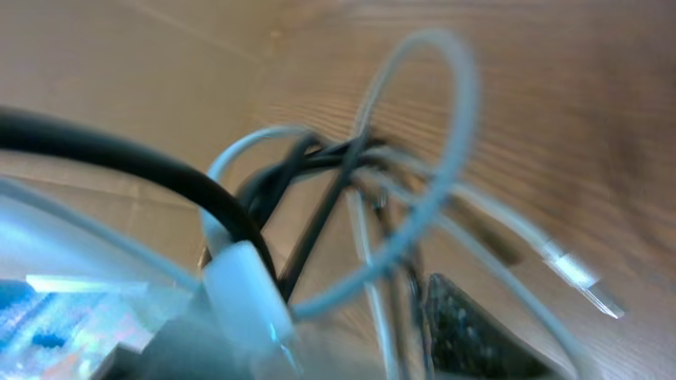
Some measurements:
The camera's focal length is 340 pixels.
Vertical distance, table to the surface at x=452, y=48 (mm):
0
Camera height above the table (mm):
295
